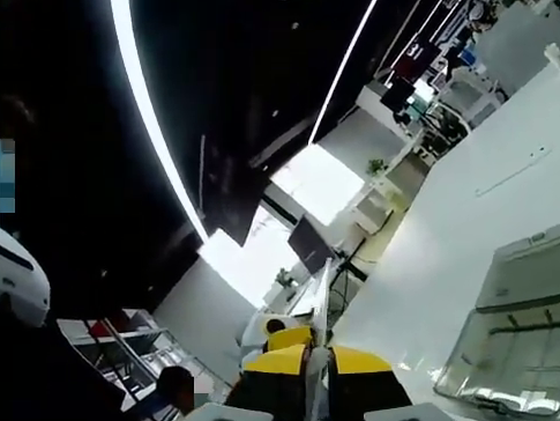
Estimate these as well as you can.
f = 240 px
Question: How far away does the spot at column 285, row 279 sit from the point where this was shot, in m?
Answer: 2.804 m

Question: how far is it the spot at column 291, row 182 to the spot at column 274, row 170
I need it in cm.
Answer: 48.5 cm

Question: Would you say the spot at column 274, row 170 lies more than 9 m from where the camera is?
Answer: no

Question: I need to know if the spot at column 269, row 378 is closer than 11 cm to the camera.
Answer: yes

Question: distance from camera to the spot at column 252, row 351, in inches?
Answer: 9.3 in

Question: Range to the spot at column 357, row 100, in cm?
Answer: 571.6 cm

